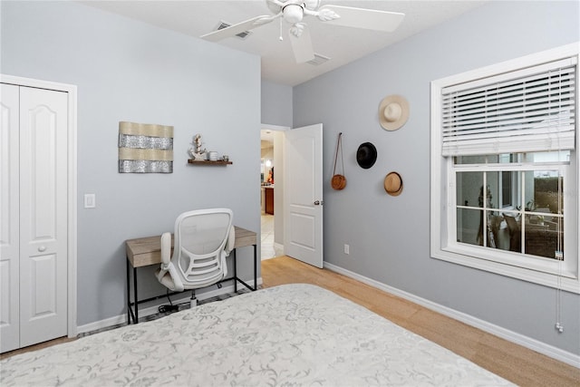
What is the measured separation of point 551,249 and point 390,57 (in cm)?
230

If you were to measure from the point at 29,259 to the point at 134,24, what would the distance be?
2.15 m

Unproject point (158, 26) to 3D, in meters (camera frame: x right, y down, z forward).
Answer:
(-1.24, -1.57, 2.71)

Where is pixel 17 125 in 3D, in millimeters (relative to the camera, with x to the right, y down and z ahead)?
(-2000, -499, 2111)

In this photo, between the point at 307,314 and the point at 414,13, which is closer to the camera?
the point at 307,314

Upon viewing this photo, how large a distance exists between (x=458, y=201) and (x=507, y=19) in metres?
1.52

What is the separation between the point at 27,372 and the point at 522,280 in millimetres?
2971

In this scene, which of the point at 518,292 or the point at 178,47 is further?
the point at 178,47

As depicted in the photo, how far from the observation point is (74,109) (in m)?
2.32

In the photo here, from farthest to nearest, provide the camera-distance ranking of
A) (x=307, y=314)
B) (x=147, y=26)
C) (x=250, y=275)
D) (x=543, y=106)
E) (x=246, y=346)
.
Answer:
(x=250, y=275)
(x=147, y=26)
(x=543, y=106)
(x=307, y=314)
(x=246, y=346)

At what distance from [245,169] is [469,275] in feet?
8.05

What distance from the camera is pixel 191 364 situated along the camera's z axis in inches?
39.9

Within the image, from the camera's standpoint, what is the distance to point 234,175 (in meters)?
3.24

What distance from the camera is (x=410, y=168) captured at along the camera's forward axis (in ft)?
9.76

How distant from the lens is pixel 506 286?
2324mm

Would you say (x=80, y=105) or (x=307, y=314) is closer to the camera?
(x=307, y=314)

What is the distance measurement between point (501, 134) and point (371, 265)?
1.88 meters

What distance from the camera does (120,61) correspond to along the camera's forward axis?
2525mm

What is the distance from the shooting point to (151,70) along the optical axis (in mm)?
2688

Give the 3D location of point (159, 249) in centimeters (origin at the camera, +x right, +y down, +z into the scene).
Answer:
(-106, 45, 233)

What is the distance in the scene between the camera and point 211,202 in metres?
3.09

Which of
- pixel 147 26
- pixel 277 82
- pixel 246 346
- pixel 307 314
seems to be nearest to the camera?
pixel 246 346

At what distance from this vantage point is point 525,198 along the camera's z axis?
2.30m
